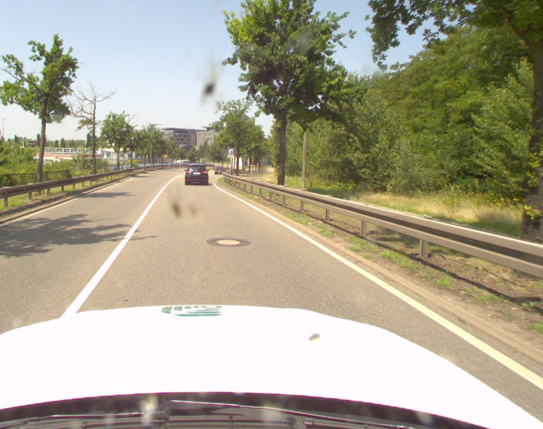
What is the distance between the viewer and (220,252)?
6589 mm

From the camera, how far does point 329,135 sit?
74.4ft

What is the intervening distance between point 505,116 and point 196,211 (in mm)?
12336

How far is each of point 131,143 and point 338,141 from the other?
3339 cm

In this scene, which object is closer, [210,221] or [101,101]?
[210,221]

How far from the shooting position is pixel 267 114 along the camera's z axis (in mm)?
15586

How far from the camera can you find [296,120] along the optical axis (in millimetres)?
16541

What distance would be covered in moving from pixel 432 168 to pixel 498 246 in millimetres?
14866

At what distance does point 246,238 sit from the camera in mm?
7928

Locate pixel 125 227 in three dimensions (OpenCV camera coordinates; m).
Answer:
(-3.52, 0.35, 8.68)

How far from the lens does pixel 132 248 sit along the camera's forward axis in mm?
6620

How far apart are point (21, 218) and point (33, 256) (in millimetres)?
4893

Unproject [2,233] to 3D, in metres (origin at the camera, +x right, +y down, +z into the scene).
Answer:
(-5.91, 0.50, 7.42)

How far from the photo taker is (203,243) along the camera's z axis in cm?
719

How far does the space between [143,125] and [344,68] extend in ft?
214

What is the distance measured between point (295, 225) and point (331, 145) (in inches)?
629

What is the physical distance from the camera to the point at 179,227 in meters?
8.89

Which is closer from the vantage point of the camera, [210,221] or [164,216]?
[210,221]

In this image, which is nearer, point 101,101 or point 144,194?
point 144,194

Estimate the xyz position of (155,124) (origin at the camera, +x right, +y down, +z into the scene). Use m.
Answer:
(-21.57, -16.29, 66.22)

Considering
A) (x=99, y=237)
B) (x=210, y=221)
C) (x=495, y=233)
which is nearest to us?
(x=495, y=233)

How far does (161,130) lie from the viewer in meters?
74.7

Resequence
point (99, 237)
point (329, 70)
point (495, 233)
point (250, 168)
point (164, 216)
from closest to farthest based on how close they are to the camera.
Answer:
1. point (495, 233)
2. point (99, 237)
3. point (164, 216)
4. point (329, 70)
5. point (250, 168)
